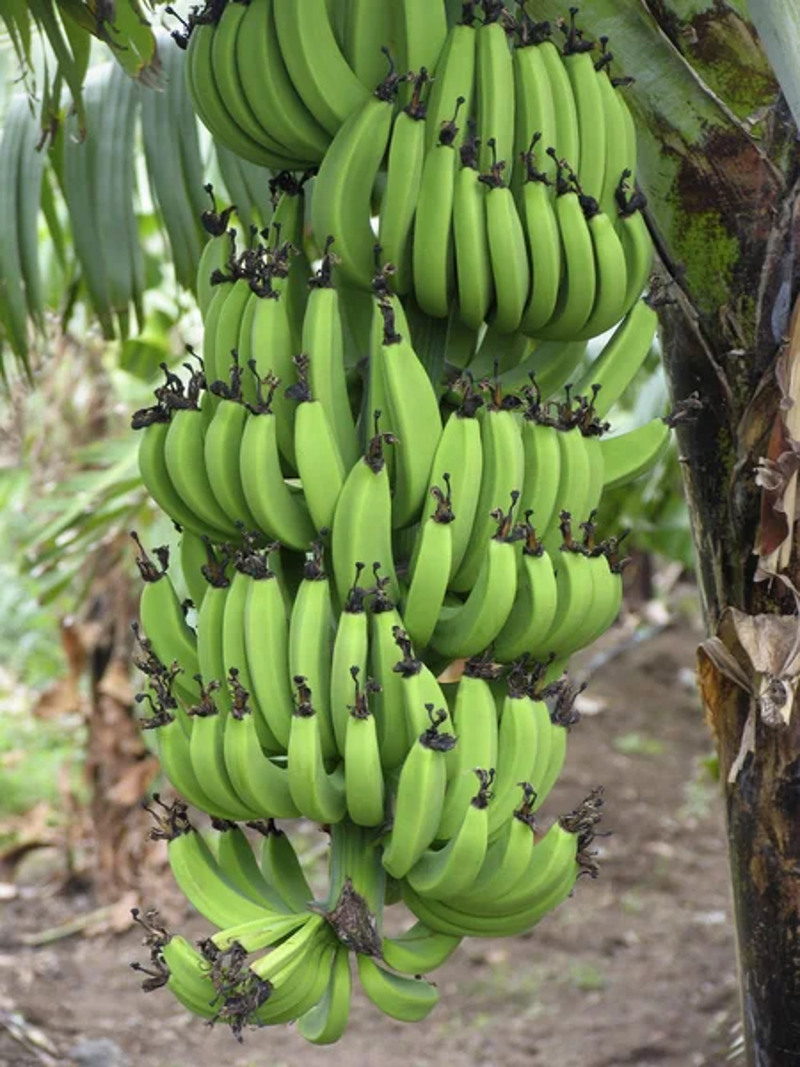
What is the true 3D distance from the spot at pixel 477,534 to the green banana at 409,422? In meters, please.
0.11
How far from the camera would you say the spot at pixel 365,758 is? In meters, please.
1.39
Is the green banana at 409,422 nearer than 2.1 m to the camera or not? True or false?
True.
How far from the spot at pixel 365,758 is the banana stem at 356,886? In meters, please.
0.12
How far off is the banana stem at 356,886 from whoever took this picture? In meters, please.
1.44
